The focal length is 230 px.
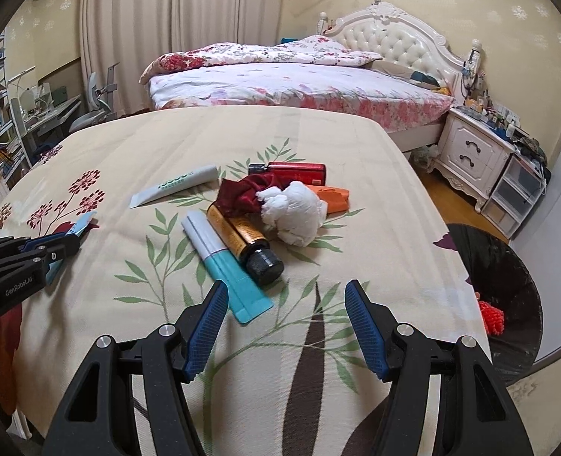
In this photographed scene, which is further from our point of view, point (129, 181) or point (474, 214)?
point (474, 214)

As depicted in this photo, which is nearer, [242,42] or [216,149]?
[216,149]

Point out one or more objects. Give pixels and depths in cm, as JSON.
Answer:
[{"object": "teal tube", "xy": [227, 263], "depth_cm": 14.6}]

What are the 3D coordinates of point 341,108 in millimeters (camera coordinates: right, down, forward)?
(206, -408, 697)

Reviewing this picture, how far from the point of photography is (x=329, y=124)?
33.8 cm

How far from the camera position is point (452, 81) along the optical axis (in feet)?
3.830

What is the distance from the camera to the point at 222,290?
4.39 inches

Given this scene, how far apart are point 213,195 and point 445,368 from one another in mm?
211

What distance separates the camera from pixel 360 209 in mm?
199

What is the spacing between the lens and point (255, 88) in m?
0.558

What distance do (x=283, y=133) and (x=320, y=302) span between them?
0.247 metres

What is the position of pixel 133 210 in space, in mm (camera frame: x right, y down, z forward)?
(-141, -16, 190)

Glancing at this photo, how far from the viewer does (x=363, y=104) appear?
2.409 ft

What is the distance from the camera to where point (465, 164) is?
1.165 metres

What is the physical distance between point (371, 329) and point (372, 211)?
0.139 meters

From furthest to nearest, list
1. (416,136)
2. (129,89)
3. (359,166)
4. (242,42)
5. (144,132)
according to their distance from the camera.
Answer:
(242,42) > (129,89) > (416,136) > (144,132) > (359,166)

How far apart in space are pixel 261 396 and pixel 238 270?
78mm

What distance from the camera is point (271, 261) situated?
138 millimetres
